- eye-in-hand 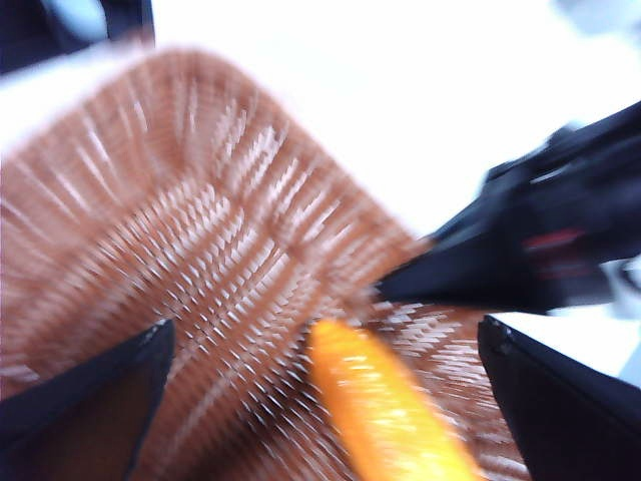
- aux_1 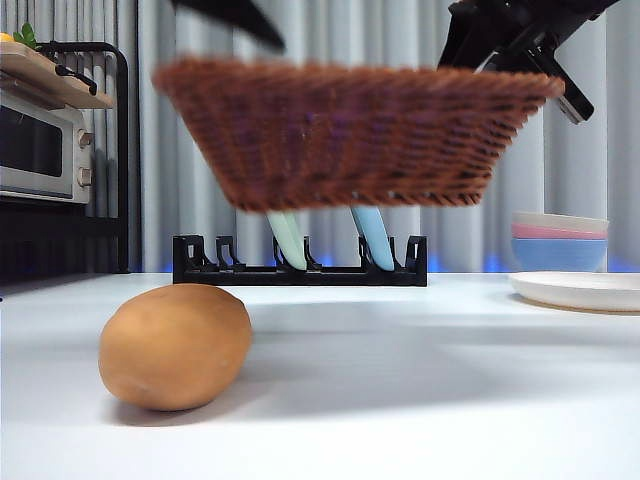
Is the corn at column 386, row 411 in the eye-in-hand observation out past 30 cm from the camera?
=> No.
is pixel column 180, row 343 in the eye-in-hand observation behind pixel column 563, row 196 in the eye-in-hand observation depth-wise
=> Yes.
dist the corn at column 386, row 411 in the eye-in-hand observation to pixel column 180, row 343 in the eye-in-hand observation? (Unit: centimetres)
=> 10.8
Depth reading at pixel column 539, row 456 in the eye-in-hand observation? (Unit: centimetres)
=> 8.3
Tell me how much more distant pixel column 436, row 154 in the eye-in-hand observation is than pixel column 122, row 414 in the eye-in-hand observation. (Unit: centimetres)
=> 42.2
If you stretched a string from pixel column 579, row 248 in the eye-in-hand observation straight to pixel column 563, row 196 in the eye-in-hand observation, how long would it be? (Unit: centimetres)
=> 2.1
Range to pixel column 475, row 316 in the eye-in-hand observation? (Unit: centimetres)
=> 24.7
